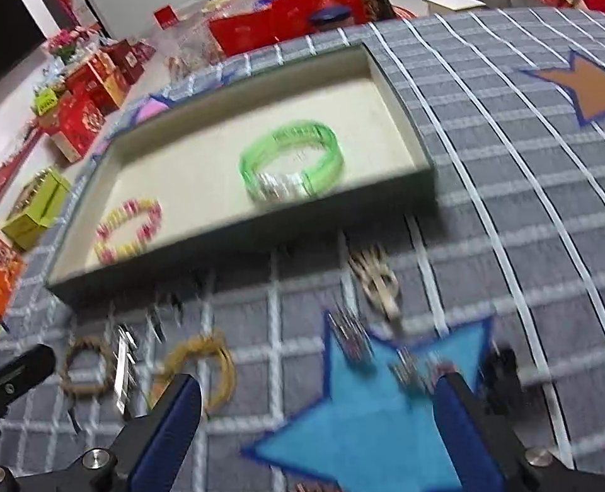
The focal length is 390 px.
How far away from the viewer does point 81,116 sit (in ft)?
6.641

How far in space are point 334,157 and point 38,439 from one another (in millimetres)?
298

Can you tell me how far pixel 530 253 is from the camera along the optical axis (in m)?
0.184

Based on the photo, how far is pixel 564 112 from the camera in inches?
9.67

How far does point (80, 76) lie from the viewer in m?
2.085

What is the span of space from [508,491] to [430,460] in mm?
92

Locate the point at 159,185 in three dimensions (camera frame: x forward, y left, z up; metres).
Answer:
(0.338, 0.132, 0.057)

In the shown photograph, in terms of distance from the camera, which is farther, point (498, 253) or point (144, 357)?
point (144, 357)

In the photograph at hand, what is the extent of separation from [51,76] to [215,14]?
2.306 m

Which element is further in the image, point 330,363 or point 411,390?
point 330,363

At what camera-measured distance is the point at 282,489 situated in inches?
5.90

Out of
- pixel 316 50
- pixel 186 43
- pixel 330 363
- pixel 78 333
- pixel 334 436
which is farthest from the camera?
pixel 186 43

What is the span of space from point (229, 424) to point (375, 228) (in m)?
0.138

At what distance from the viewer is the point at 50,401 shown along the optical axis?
22.4 cm

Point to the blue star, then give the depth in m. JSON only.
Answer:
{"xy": [377, 437], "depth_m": 0.153}

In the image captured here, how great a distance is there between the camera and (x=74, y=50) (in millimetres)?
2277

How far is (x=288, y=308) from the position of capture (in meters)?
0.212

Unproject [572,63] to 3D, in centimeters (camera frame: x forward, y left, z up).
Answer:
(28.8, -26.6, 19.2)
